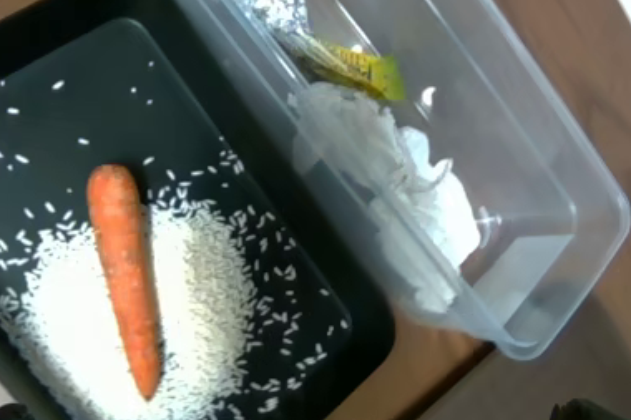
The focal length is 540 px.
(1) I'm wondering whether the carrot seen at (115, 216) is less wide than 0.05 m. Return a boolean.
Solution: true
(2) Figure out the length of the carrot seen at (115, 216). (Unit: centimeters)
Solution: 13.1
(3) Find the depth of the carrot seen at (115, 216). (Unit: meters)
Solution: 0.287
